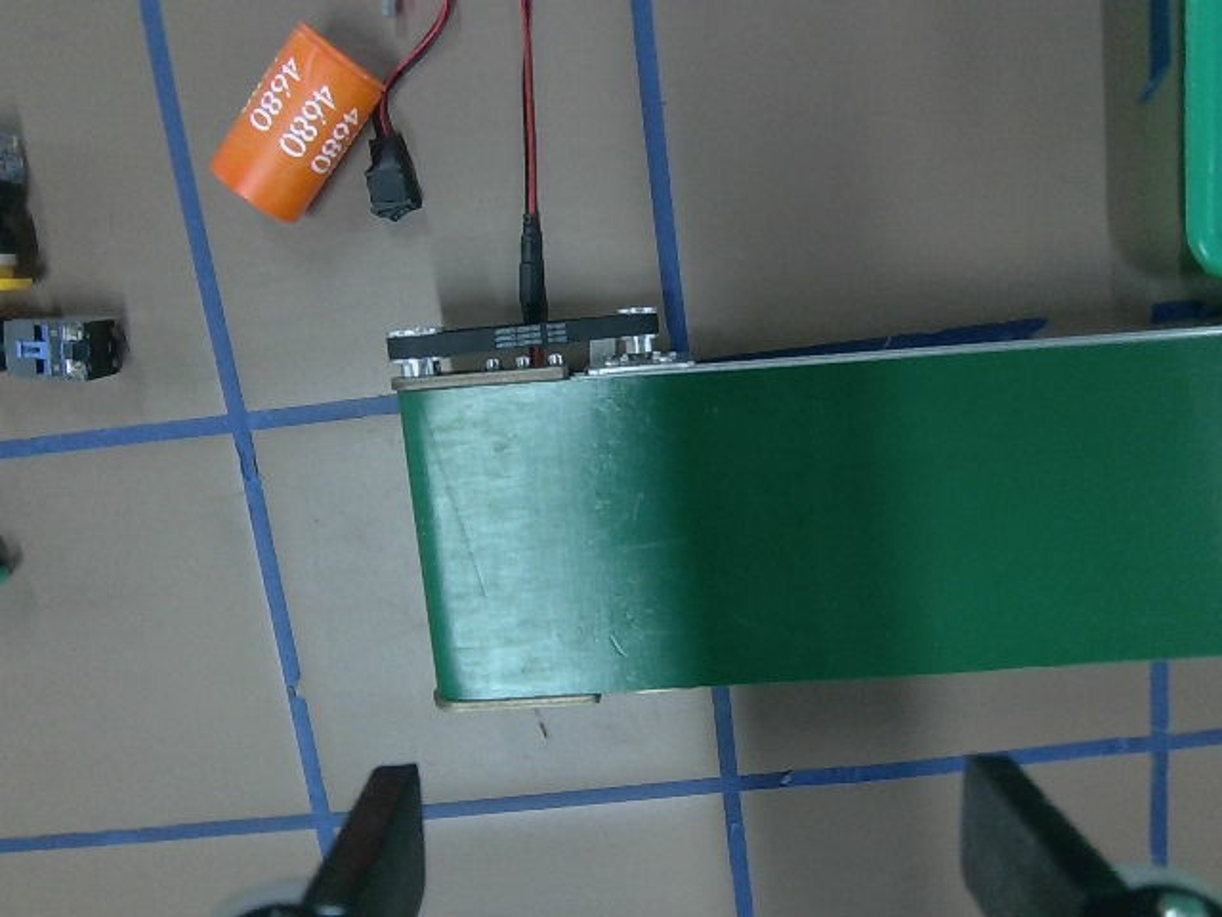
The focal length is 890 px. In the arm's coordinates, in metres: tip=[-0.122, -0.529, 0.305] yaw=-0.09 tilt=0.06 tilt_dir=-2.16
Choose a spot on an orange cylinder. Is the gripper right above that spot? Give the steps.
Orange cylinder: pixel (308, 109)
Where the gripper would land: (662, 499)
Offset right in the image ≈ -0.158 m
Offset up in the image ≈ 0.180 m
Image right, in the arm's axes = (cos(yaw), sin(yaw)) = (cos(-0.09), sin(-0.09)) = (0.996, -0.090)
Image up, in the arm's axes = (-sin(yaw), cos(yaw)) = (0.090, 0.996)
Move = offset right · image right + offset up · image up = -0.158 · (0.996, -0.090) + 0.180 · (0.090, 0.996) = (-0.141, 0.194) m
Target = tip + move = (-0.122, -0.529) + (-0.141, 0.194) = (-0.263, -0.335) m
Distance to move = √((-0.141)² + 0.194²) = 0.240 m
Lined up (within 0.02 m)? 0.240 ≥ 0.02, so no
